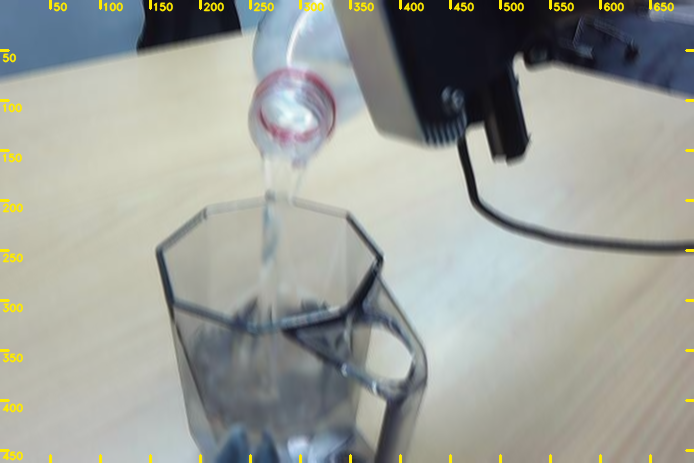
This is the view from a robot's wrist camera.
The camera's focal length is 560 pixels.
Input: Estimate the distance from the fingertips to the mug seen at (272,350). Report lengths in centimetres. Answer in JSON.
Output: {"result_cm": 8.2}
